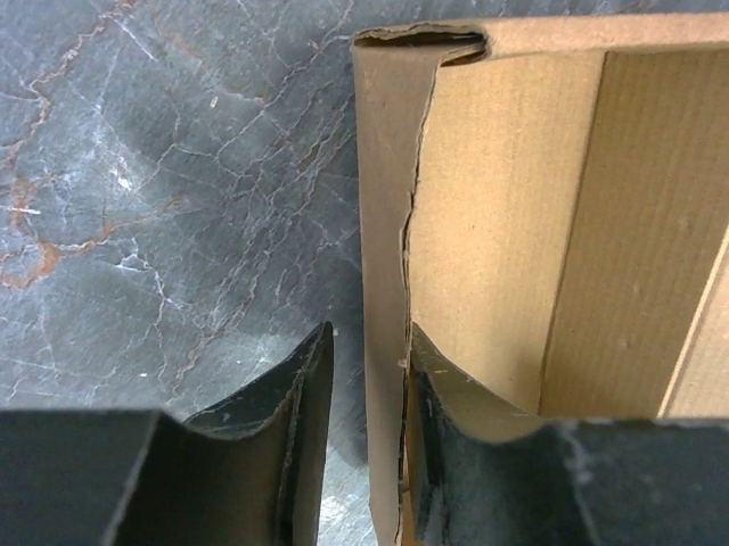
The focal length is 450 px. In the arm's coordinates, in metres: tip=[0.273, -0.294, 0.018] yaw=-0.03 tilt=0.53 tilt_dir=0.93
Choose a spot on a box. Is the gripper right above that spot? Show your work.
Box: pixel (545, 158)
Where the gripper would land: (355, 317)
Offset right in the image ≈ 0.067 m
Offset up in the image ≈ 0.052 m
Image right, in the arm's axes = (cos(yaw), sin(yaw)) = (cos(-0.03), sin(-0.03)) = (1.000, -0.030)
Image up, in the arm's axes = (-sin(yaw), cos(yaw)) = (0.030, 1.000)
Move = offset right · image right + offset up · image up = 0.067 · (1.000, -0.030) + 0.052 · (0.030, 1.000) = (0.069, 0.050) m
New position = tip + move = (0.273, -0.294) + (0.069, 0.050) = (0.342, -0.244) m
Length of the move = √(0.069² + 0.050²) = 0.085 m
Lined up (within 0.02 m)? 0.085 ≥ 0.02, so no
